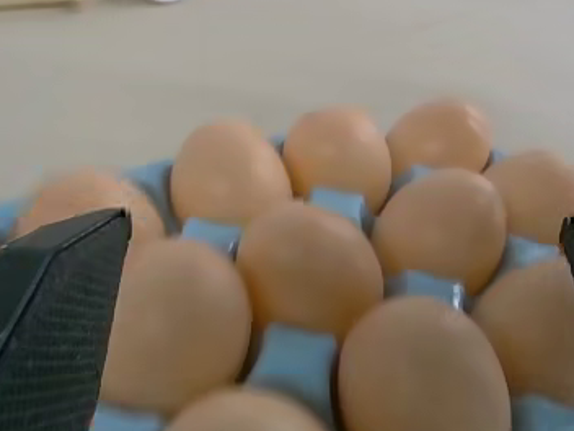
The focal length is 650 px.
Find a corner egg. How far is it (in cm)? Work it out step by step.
Pixel: (424, 395)
Endpoints: (340, 366), (511, 419)
Size in the image = √((511 − 340)² + (419 − 366)²) = 179 px
True size ≈ 4.1 cm
Distance = focal length × true size / size in the image = 650 × 4.1 / 179 = 14.9 cm
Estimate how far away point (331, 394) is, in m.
0.153
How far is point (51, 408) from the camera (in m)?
0.071
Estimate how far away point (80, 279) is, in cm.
8.2
